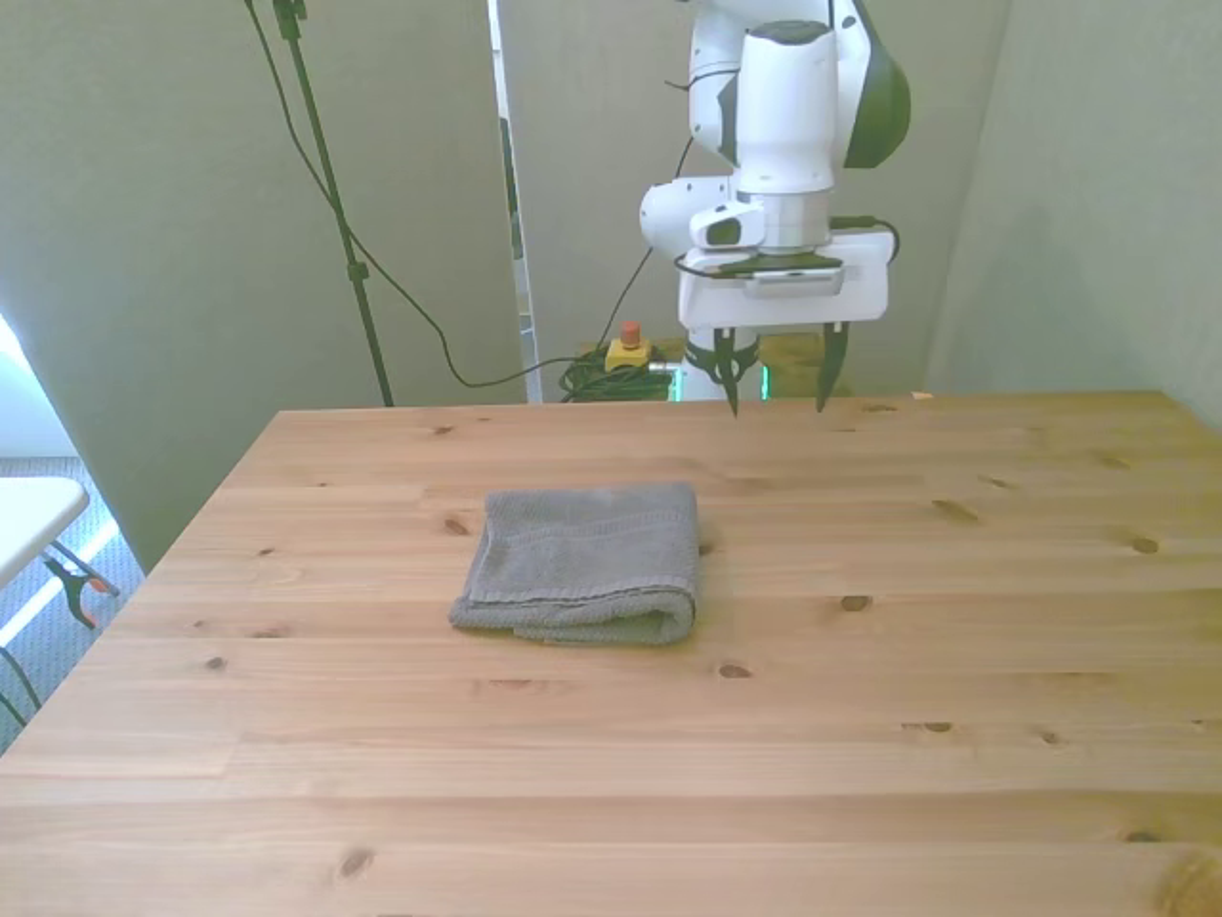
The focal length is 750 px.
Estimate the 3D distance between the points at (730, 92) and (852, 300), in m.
0.218
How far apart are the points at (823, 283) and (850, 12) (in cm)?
28.2
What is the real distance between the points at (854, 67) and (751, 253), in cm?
19.4
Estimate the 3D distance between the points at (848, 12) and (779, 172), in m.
0.241
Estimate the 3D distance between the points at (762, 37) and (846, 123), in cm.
12.9
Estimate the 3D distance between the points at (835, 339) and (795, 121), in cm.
20.8
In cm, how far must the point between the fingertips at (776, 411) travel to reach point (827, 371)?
6.7
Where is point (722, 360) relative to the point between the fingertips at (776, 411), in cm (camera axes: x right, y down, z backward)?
-6.0, -4.9, 3.4
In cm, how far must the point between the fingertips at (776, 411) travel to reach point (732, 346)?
9.0
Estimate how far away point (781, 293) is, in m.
0.703
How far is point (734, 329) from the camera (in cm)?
72.8
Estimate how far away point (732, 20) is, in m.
0.830
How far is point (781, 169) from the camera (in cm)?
63.3
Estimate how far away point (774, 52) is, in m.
0.598
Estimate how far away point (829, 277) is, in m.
0.696
